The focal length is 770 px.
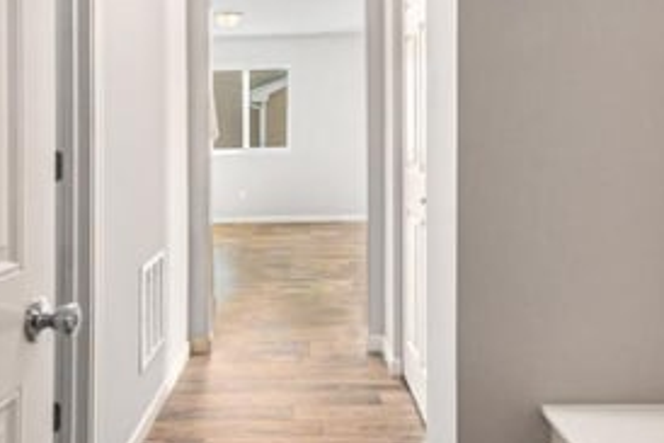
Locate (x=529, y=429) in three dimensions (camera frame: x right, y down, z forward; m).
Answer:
(0.51, 0.53, 2.07)

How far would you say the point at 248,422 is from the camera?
3004 millimetres

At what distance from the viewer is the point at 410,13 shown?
3.25 m

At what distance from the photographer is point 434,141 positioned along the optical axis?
242 cm

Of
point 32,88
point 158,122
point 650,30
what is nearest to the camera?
point 32,88

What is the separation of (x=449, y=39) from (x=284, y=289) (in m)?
3.72

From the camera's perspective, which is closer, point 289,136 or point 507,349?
point 507,349

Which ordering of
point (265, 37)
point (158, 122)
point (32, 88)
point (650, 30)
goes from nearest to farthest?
1. point (32, 88)
2. point (650, 30)
3. point (158, 122)
4. point (265, 37)

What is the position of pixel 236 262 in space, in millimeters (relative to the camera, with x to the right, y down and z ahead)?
(-870, 352, 6877)

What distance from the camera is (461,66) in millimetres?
1975

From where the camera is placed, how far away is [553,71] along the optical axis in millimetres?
1983

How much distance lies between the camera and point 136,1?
2.68m

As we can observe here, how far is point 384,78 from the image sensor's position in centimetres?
374

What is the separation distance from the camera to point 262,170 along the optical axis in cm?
992

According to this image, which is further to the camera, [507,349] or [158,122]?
[158,122]

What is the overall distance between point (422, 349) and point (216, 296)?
104 inches

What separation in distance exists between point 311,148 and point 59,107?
783 centimetres

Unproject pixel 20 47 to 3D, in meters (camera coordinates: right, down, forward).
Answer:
(-0.45, -0.25, 1.06)

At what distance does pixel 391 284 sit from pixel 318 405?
2.48ft

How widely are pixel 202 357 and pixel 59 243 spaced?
1.83 meters

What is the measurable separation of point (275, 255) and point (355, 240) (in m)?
1.18

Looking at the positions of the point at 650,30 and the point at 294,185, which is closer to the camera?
the point at 650,30

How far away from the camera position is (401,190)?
3.57m
